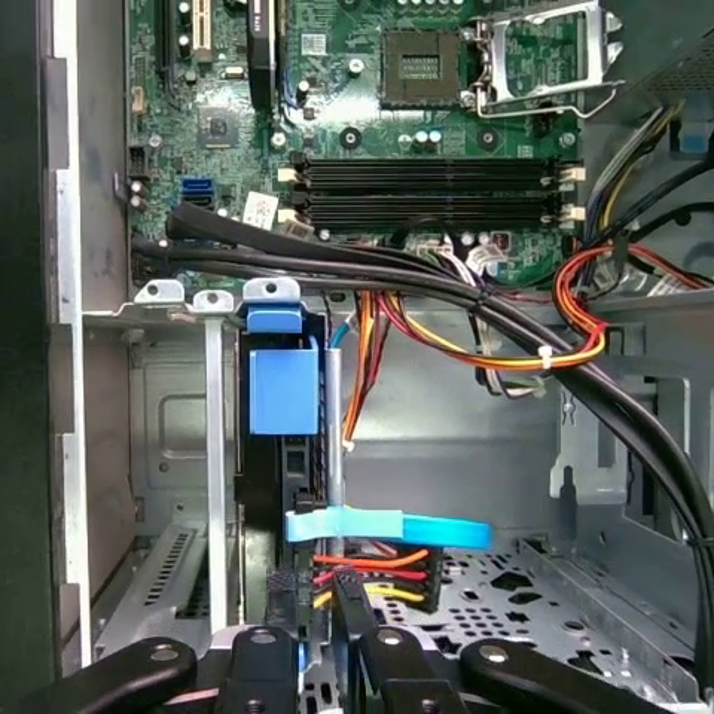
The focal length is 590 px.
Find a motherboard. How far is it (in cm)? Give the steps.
Location: (316, 119)
Edge pixels: (129, 138), (578, 143)
Apparent size = √((578 - 129)² + (143 - 138)²) = 449 px
True size ≈ 24.3 cm
Distance from the camera = focal length × true size / apparent size = 590 × 24.3 / 449 = 31.9 cm
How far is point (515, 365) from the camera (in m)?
0.24
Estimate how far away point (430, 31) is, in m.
0.32
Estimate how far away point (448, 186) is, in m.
0.31
